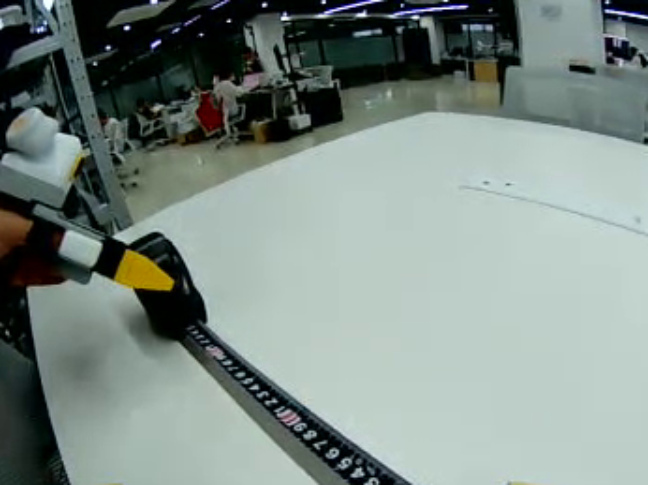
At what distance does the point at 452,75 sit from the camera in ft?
19.286

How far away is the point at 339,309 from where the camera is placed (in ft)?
1.098

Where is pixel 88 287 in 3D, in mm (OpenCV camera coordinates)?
(-321, 51, 472)

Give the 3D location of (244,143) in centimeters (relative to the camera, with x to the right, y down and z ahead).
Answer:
(-97.0, -125.0, 475.1)

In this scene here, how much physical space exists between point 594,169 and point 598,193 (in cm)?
13.8

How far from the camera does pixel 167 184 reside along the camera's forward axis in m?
3.801

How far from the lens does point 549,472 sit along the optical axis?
0.540 feet

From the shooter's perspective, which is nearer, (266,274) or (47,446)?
(47,446)

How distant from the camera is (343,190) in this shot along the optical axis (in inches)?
23.95

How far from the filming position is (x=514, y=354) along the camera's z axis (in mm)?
251

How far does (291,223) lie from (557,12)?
5827 mm

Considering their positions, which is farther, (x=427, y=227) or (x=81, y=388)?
(x=427, y=227)

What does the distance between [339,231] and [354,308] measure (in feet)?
0.521

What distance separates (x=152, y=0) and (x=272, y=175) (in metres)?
5.407

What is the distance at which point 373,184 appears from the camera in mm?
612

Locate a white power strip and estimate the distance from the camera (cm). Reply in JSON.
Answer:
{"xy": [557, 203], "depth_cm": 46.9}

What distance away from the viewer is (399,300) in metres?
0.334

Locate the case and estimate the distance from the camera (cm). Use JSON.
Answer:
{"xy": [167, 300], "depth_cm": 32.5}

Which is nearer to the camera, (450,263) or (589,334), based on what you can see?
(589,334)
